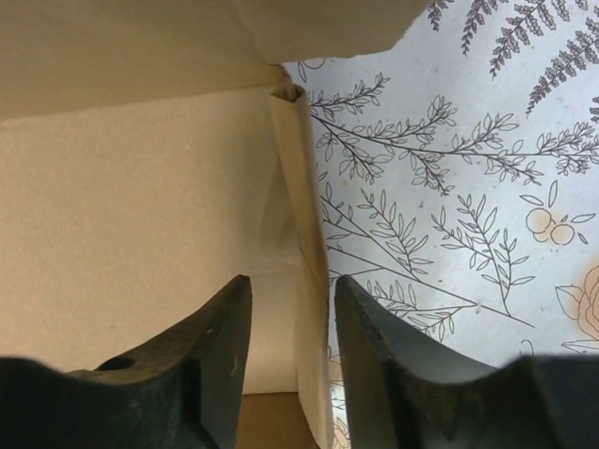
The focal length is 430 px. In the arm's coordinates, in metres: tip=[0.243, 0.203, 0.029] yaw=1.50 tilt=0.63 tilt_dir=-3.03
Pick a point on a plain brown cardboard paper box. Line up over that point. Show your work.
Plain brown cardboard paper box: at (92, 182)
Going straight down, the gripper lands at: (300, 263)
Error right in the image ~ -0.081 m
Error up in the image ~ 0.032 m
Image right, in the arm's axes = (cos(yaw), sin(yaw)) = (cos(1.50), sin(1.50)) = (0.071, 0.997)
Image up, in the arm's axes = (-sin(yaw), cos(yaw)) = (-0.997, 0.071)
Move = error right * image right + error up * image up = -0.081 * (0.071, 0.997) + 0.032 * (-0.997, 0.071) = (-0.038, -0.078) m
Target = tip + move = (0.243, 0.203) + (-0.038, -0.078) = (0.205, 0.125) m
Distance to move = sqrt((-0.038)**2 + (-0.078)**2) = 0.087 m
Lined up already (within 0.02 m)? 0.087 >= 0.02, so no
